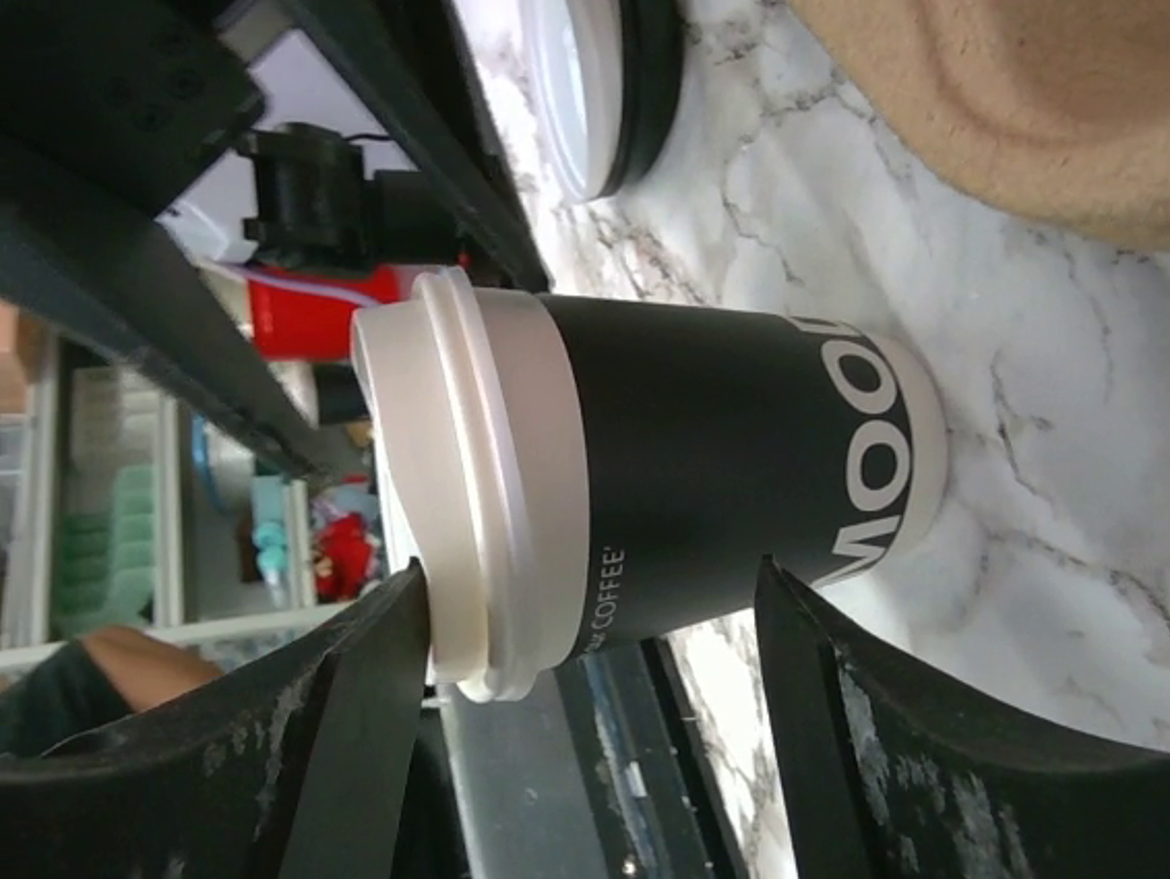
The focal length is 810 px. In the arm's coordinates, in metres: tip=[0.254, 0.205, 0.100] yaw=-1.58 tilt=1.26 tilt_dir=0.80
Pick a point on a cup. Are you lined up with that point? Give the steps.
Cup: pixel (596, 462)
Spot straight below the gripper: (594, 589)
Gap right in the image ≈ 0.005 m
Gap up in the image ≈ 0.024 m
Image right, in the arm's axes = (cos(yaw), sin(yaw)) = (cos(-1.58), sin(-1.58)) = (-0.009, -1.000)
Image up, in the arm's axes = (-sin(yaw), cos(yaw)) = (1.000, -0.009)
Move = gap right × image right + gap up × image up = 0.005 × (-0.009, -1.000) + 0.024 × (1.000, -0.009) = (0.024, -0.005) m
Target = tip + move = (0.254, 0.205) + (0.024, -0.005) = (0.278, 0.200) m
Length of the move = √(0.024² + (-0.005)²) = 0.025 m
Lined up (within 0.02 m)? 0.025 ≥ 0.02, so no
